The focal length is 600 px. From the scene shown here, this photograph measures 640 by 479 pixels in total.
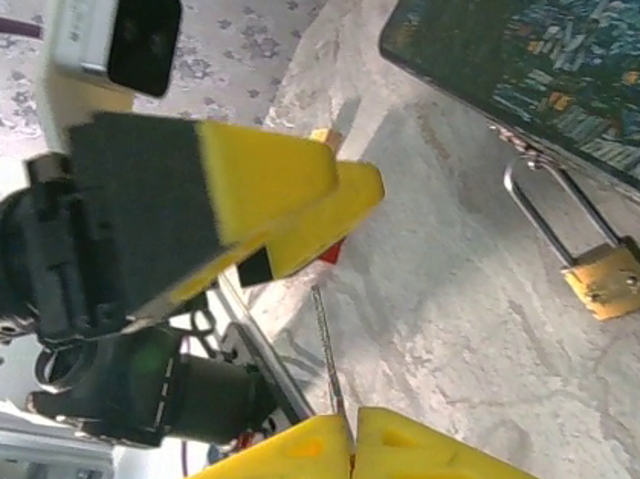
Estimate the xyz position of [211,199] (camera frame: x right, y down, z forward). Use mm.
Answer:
(-28, -11, 157)

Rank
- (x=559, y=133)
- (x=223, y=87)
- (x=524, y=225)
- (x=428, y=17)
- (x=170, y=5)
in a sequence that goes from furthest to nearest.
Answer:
(x=223, y=87), (x=524, y=225), (x=428, y=17), (x=170, y=5), (x=559, y=133)

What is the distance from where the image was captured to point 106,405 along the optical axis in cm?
38.8

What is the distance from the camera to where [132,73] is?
0.739 feet

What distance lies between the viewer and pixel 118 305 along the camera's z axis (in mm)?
178

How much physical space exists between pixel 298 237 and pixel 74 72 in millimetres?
104

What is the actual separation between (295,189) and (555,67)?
9.4 cm

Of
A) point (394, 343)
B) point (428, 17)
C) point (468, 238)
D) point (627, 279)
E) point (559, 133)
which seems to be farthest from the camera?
point (394, 343)

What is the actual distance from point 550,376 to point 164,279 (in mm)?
174

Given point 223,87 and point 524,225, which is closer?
point 524,225

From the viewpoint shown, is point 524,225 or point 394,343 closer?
point 524,225

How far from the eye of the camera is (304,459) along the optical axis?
3.06 inches

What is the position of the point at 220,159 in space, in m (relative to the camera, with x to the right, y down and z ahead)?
(-0.026, -0.021, 0.156)

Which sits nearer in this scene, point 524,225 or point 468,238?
point 524,225

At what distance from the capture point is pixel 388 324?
36.3 cm

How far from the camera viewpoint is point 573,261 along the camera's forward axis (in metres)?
0.235

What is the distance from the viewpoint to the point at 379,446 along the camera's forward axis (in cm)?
8.1

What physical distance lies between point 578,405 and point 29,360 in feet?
1.097

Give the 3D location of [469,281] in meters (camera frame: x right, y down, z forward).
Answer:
(0.079, 0.022, 0.314)

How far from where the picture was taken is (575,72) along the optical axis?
6.95 inches

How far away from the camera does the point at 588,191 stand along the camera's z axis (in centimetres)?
26.4

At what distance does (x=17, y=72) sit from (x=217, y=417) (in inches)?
16.88

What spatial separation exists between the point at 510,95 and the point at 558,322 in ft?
0.363
